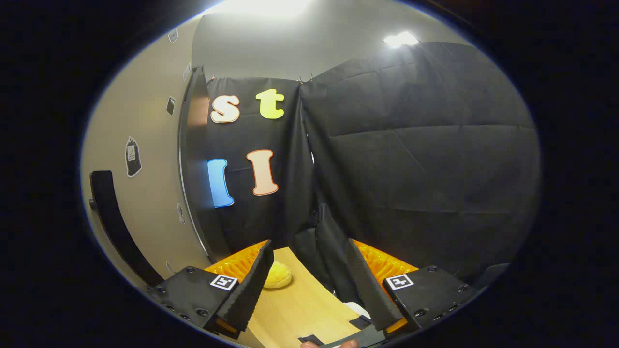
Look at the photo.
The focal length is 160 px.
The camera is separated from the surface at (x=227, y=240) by 0.77 m.
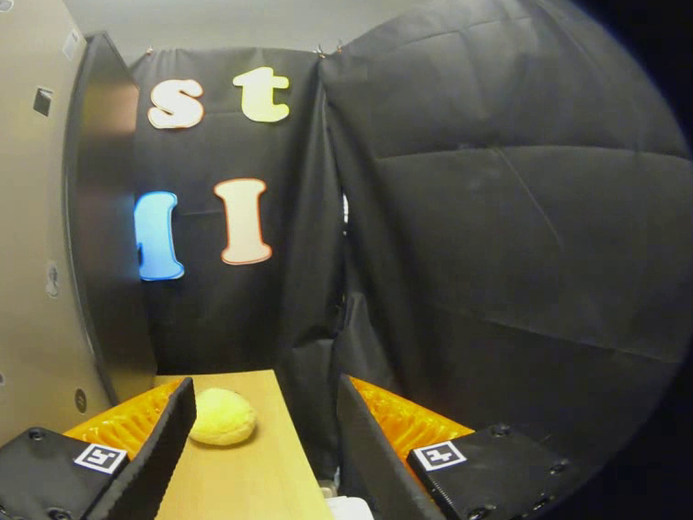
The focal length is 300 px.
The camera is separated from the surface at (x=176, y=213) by 0.77 m.
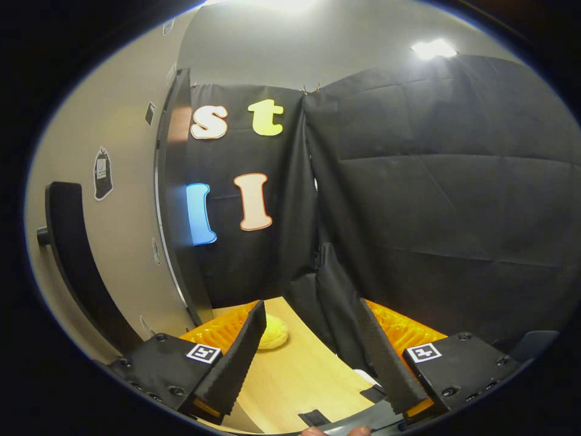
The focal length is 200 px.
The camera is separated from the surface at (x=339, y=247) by 0.89 m.
